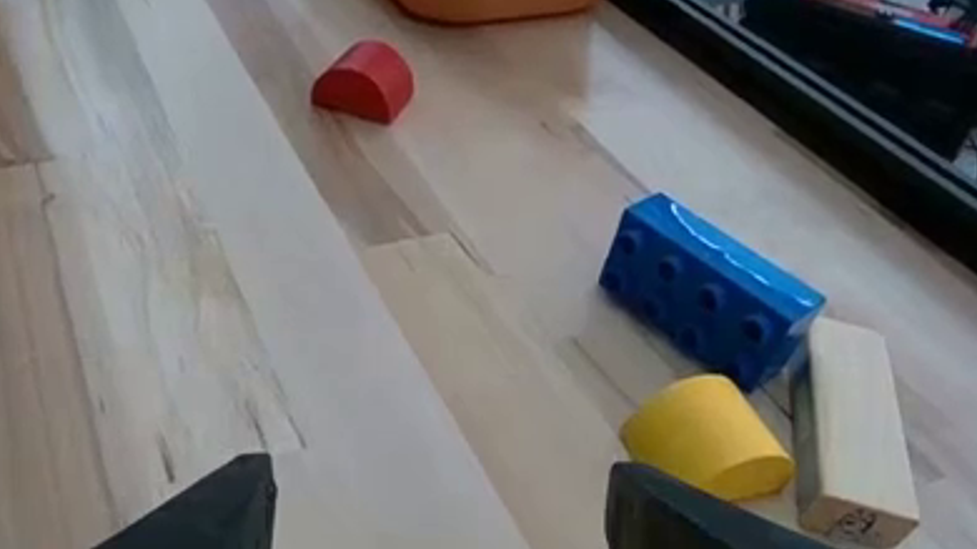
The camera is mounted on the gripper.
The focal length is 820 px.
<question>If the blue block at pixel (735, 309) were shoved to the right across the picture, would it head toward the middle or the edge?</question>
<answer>the edge</answer>
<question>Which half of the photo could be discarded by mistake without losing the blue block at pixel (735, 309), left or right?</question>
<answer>left</answer>
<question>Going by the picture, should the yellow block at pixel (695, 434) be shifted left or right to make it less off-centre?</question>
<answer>left</answer>
